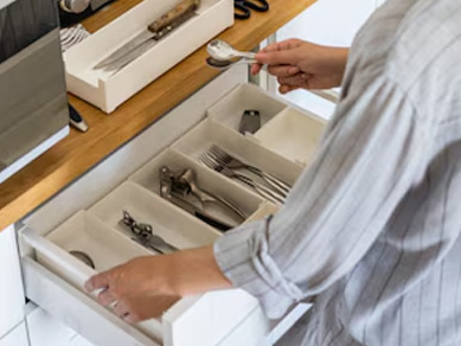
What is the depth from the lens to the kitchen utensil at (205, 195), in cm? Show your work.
Edge pixels: (179, 172), (240, 221)
Physical span across the view: about 10.8 cm
Span in pixels = sqrt((240 - 179)^2 + (221 - 172)^2) = 78 px
Focal length: about 1040 px
Depth = focal length * physical span / span in pixels = 1040 * 10.8 / 78 = 144.0 cm
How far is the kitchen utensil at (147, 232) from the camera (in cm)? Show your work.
Edge pixels: (121, 216), (175, 251)
Physical span across the view: about 8.5 cm
Span in pixels = sqrt((175 - 121)^2 + (251 - 216)^2) = 64 px
Depth = focal length * physical span / span in pixels = 1040 * 8.5 / 64 = 138.1 cm
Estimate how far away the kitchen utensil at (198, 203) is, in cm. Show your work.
Edge pixels: (158, 171), (238, 220)
Physical span across the view: about 12.8 cm
Span in pixels = sqrt((238 - 158)^2 + (220 - 171)^2) = 94 px
Depth = focal length * physical span / span in pixels = 1040 * 12.8 / 94 = 141.6 cm
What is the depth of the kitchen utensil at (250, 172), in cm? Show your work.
Edge pixels: (203, 153), (286, 196)
Physical span across the view: about 13.1 cm
Span in pixels = sqrt((286 - 203)^2 + (196 - 153)^2) = 93 px
Depth = focal length * physical span / span in pixels = 1040 * 13.1 / 93 = 146.5 cm
